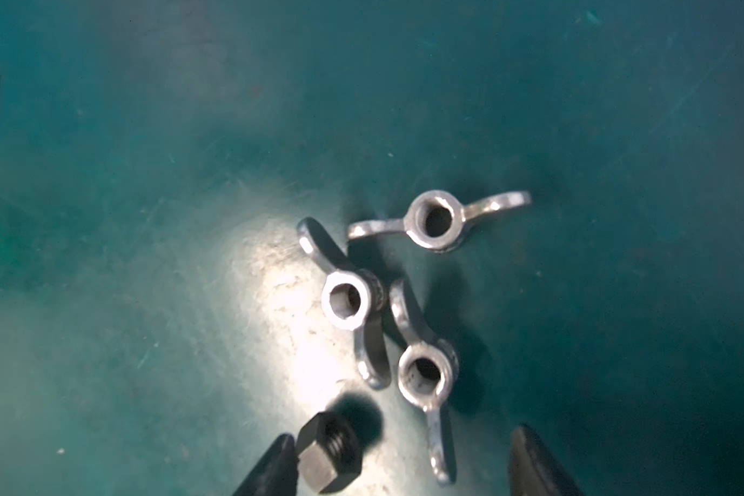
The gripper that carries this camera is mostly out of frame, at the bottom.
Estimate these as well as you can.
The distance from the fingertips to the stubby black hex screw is 26mm.
